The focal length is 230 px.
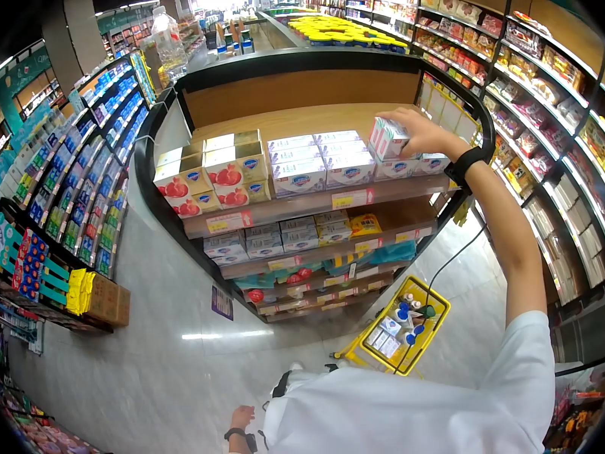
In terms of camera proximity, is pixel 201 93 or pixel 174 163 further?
pixel 201 93

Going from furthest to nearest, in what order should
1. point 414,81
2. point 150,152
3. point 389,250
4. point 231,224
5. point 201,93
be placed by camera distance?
point 389,250 → point 414,81 → point 201,93 → point 231,224 → point 150,152

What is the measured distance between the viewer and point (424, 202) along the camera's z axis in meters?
0.769

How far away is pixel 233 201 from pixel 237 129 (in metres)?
0.269

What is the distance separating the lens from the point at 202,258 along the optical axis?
554 mm

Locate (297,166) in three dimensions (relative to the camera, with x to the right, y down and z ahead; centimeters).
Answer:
(-0.9, -11.1, 41.5)

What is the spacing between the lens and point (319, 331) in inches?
53.62

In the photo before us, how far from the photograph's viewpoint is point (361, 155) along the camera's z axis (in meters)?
0.432

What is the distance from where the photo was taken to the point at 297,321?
140.7 centimetres

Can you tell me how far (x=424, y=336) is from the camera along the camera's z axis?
88.4 cm

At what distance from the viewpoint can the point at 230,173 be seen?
1.200 feet

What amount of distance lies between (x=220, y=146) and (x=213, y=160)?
0.035m

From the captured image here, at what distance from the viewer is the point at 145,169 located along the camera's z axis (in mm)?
322

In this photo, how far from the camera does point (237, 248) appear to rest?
56.4cm

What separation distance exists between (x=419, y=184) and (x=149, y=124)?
600 mm

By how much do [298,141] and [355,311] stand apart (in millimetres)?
1250

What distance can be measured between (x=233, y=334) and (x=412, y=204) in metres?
1.275

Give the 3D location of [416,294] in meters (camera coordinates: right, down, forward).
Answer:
(0.565, 0.335, 1.018)

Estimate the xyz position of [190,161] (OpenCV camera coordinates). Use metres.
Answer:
(-0.188, -0.110, 0.348)

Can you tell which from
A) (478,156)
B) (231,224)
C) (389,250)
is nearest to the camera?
(478,156)

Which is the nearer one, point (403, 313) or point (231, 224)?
point (231, 224)

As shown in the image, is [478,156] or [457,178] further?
[457,178]

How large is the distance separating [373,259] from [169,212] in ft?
2.454
